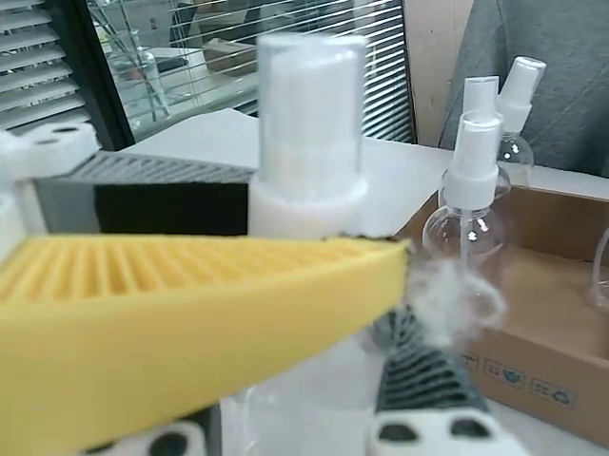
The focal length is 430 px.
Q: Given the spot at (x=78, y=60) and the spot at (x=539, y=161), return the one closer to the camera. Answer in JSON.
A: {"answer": "spot at (x=539, y=161)"}
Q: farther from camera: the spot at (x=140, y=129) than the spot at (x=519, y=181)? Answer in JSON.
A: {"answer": true}
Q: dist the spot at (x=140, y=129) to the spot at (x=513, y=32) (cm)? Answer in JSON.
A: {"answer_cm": 62.3}
